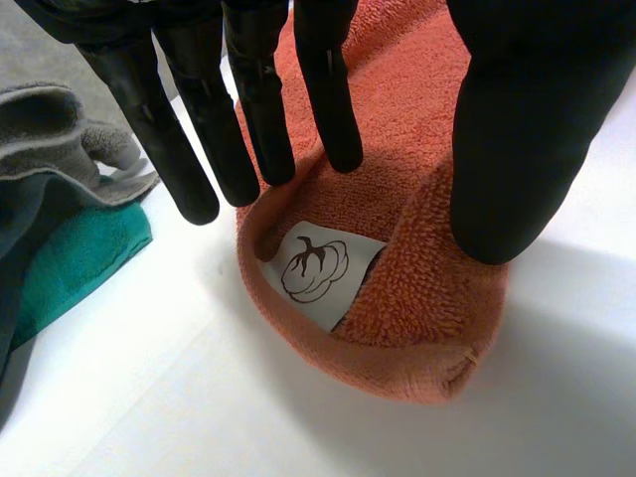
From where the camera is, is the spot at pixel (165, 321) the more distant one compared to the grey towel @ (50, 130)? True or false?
false
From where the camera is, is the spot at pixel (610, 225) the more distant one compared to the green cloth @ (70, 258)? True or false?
false
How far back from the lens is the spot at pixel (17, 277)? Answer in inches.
approx. 9.1 in
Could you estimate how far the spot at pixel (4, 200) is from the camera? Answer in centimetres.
approx. 22.9 cm
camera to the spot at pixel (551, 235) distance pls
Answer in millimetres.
approx. 119 mm
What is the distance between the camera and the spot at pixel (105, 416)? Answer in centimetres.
approx. 15.3 cm
